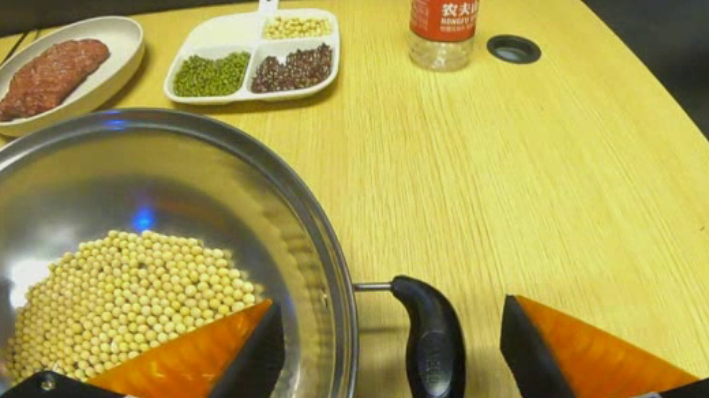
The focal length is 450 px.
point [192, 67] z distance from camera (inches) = 15
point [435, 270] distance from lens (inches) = 10
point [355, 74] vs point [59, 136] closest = point [59, 136]
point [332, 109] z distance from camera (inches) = 13
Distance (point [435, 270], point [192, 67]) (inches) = 12
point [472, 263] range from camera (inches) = 10
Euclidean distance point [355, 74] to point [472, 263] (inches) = 9
